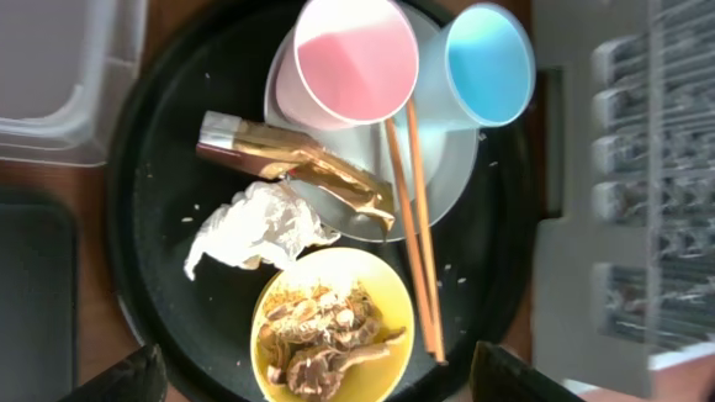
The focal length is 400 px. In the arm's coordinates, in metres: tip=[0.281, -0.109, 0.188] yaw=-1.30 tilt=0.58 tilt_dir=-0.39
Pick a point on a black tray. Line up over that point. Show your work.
Black tray: at (187, 315)
Spot straight below the gripper: (213, 267)
Gap right in the image ≈ -0.016 m
Gap up in the image ≈ -0.033 m
Image right, in the arm's axes = (cos(yaw), sin(yaw)) = (cos(-1.30), sin(-1.30)) = (0.267, -0.964)
Image up, in the arm's axes = (-sin(yaw), cos(yaw)) = (0.964, 0.267)
Move = gap right × image right + gap up × image up = -0.016 × (0.267, -0.964) + (-0.033) × (0.964, 0.267) = (-0.036, 0.007) m
New position = tip + move = (0.281, -0.109) + (-0.036, 0.007) = (0.245, -0.102) m
Distance to move = √((-0.036)² + 0.007²) = 0.037 m
Lined up to begin with (within 0.02 m)? 0.037 ≥ 0.02, so no
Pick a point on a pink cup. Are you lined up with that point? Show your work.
Pink cup: at (347, 78)
Spot straight below the gripper: (213, 267)
Gap right in the image ≈ 0.074 m
Gap up in the image ≈ 0.124 m
Image right, in the arm's axes = (cos(yaw), sin(yaw)) = (cos(-1.30), sin(-1.30)) = (0.267, -0.964)
Image up, in the arm's axes = (-sin(yaw), cos(yaw)) = (0.964, 0.267)
Move = gap right × image right + gap up × image up = 0.074 × (0.267, -0.964) + 0.124 × (0.964, 0.267) = (0.139, -0.038) m
New position = tip + move = (0.281, -0.109) + (0.139, -0.038) = (0.420, -0.147) m
Distance to move = √(0.139² + (-0.038)²) = 0.144 m
Lined up (within 0.02 m)? 0.144 ≥ 0.02, so no
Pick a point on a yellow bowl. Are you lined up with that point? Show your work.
Yellow bowl: at (374, 376)
Spot straight below the gripper: (213, 267)
Gap right in the image ≈ 0.112 m
Gap up in the image ≈ -0.081 m
Image right, in the arm's axes = (cos(yaw), sin(yaw)) = (cos(-1.30), sin(-1.30)) = (0.267, -0.964)
Image up, in the arm's axes = (-sin(yaw), cos(yaw)) = (0.964, 0.267)
Move = gap right × image right + gap up × image up = 0.112 × (0.267, -0.964) + (-0.081) × (0.964, 0.267) = (-0.048, -0.130) m
New position = tip + move = (0.281, -0.109) + (-0.048, -0.130) = (0.233, -0.239) m
Distance to move = √((-0.048)² + (-0.130)²) = 0.139 m
Lined up (within 0.02 m)? 0.139 ≥ 0.02, so no
